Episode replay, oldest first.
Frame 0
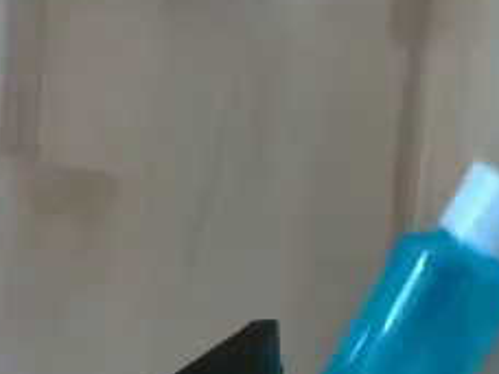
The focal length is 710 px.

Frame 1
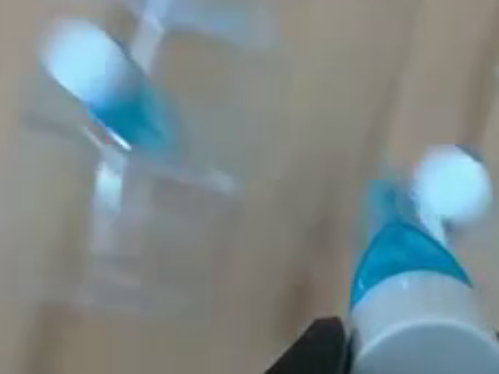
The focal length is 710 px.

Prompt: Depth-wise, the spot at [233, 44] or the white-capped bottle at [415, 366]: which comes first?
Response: white-capped bottle at [415, 366]

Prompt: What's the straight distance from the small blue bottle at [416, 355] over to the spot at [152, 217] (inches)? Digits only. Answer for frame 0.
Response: 2.9

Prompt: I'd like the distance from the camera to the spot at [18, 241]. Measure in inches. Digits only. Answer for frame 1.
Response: 12.0

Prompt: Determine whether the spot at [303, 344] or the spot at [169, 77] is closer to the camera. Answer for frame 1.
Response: spot at [303, 344]

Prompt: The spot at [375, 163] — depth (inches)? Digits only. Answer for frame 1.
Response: 11.3

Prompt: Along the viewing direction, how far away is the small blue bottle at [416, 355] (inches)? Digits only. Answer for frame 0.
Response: 6.6

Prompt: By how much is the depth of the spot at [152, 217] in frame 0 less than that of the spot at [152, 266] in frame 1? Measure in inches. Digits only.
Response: 4.4

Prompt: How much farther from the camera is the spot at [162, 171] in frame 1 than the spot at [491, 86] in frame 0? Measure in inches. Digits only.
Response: 5.2

